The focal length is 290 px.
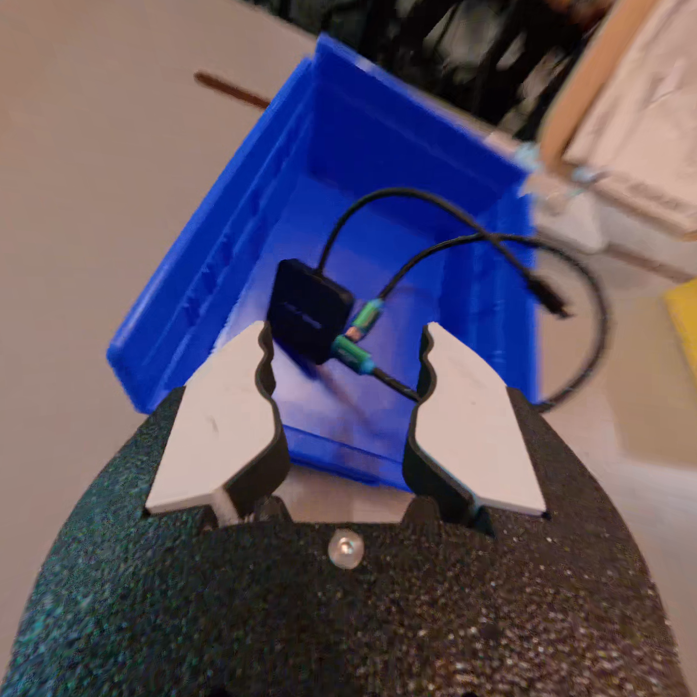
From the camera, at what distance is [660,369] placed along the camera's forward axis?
0.419 m

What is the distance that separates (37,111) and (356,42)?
206.8cm

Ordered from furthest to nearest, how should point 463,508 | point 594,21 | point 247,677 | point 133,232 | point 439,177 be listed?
1. point 594,21
2. point 439,177
3. point 133,232
4. point 463,508
5. point 247,677

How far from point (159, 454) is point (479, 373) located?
91 millimetres

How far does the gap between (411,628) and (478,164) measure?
0.333 metres

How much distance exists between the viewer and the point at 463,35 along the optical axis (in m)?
2.034

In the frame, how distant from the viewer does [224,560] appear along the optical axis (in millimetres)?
47

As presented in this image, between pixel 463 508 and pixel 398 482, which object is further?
pixel 398 482

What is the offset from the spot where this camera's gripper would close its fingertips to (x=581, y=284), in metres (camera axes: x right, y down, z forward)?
(0.337, -0.082, 0.281)

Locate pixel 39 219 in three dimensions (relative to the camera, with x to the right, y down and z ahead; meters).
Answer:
(-0.220, -0.092, 0.208)

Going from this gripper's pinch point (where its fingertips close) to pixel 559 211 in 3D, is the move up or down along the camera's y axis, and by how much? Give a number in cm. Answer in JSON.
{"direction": "up", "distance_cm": 20.6}

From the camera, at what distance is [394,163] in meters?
0.288

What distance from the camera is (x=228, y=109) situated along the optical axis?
30.3 centimetres

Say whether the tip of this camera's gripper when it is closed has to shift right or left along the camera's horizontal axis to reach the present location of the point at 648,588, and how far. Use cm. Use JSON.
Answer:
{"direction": "right", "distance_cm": 5.0}

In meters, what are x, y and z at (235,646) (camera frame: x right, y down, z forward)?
(-0.015, 0.040, 0.039)

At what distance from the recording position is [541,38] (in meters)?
1.288

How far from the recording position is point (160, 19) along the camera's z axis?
1.018ft

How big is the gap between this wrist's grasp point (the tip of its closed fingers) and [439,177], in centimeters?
23.4

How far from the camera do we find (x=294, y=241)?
275 millimetres

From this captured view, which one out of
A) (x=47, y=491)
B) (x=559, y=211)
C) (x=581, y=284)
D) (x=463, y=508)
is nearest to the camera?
(x=463, y=508)

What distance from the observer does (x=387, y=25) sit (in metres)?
1.655

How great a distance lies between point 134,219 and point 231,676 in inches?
11.32

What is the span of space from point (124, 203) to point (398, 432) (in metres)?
0.291

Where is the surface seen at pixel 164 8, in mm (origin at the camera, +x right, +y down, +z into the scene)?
(-199, -367, 316)

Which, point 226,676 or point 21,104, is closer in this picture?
point 226,676

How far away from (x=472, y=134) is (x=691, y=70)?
0.215 metres

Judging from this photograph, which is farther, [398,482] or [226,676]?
[398,482]
